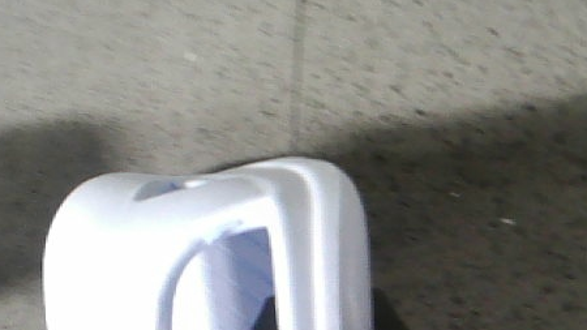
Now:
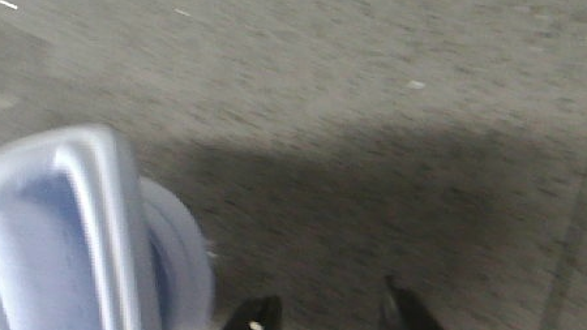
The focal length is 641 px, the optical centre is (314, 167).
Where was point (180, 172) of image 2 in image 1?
out of view
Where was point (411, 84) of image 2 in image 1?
[153, 37]
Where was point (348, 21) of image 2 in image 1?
out of view
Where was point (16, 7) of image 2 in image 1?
out of view
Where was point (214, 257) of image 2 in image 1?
[28, 246]
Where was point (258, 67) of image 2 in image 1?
[32, 52]
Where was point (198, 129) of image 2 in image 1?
out of view
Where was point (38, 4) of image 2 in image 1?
out of view
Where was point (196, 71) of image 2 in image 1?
out of view
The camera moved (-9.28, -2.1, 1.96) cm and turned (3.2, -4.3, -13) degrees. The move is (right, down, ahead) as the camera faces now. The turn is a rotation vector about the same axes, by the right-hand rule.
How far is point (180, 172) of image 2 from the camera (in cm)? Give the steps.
In image 1: out of view, so can't triangulate
Depth by eye ≈ 42.3 cm
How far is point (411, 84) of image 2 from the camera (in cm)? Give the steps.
In image 1: (153, 37)
Lens distortion: small
Corrected for the turn = (153, 37) rotated by (-3.2, 4.3, 13) degrees = (233, 49)
Parallax in x = 233 - 411 = -178 px
Pixels from centre = 233 - 314 = -81 px
Depth = (focal length * move right - pixels from centre * move ahead) / parallax = (641 * (-9.28) - (-81) * 1.96) / (-178) = (-5948.48 - (-158.76)) / (-178) = -5789.72 / (-178) = 32.5 cm
